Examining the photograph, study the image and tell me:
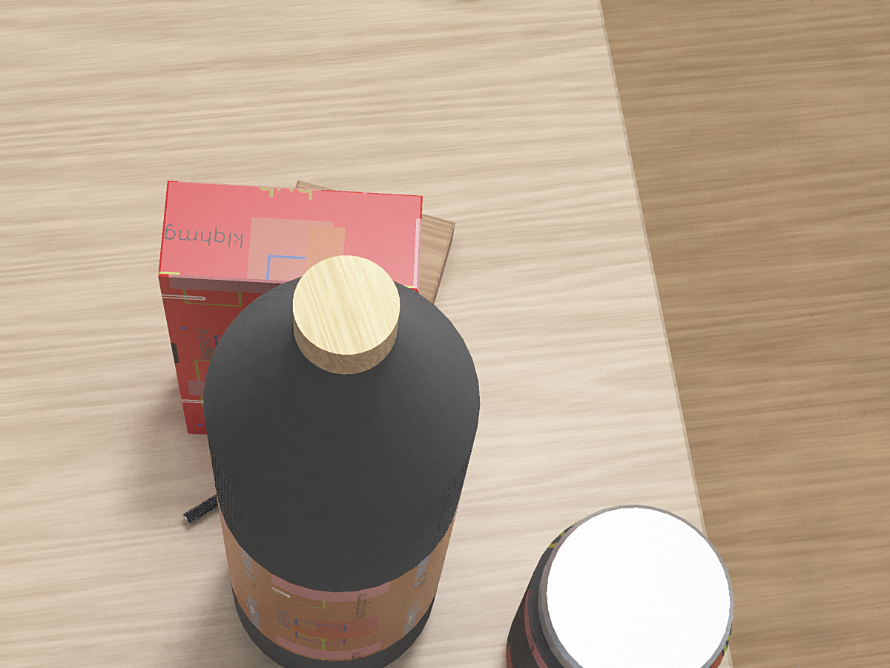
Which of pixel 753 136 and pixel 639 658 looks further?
pixel 753 136

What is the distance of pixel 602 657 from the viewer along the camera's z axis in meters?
0.706

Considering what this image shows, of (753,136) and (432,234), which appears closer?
(432,234)

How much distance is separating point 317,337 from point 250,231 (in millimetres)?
164

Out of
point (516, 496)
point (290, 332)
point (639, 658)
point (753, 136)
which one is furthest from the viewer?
point (753, 136)

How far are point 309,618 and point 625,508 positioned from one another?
12.6cm

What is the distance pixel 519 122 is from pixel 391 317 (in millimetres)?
391

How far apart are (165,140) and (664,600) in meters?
0.338

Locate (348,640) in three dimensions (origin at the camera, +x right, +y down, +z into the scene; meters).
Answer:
(-0.037, 0.118, 0.740)

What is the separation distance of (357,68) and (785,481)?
2.495 feet

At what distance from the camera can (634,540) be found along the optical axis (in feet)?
2.371

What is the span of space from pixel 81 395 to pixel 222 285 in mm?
187

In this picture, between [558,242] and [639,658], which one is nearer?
[639,658]

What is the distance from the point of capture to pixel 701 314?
63.51 inches

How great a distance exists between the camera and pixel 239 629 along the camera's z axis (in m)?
0.817

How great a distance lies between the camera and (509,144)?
909 millimetres

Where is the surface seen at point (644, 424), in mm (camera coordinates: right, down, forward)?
(90, 40, 862)

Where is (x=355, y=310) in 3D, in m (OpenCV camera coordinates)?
(-0.025, -0.007, 0.538)

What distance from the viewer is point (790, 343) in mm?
1609

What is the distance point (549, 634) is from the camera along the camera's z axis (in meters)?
0.711

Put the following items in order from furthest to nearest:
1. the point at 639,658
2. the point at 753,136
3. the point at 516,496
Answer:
the point at 753,136 > the point at 516,496 > the point at 639,658

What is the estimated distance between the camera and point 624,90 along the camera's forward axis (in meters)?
1.686

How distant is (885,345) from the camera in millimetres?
1614
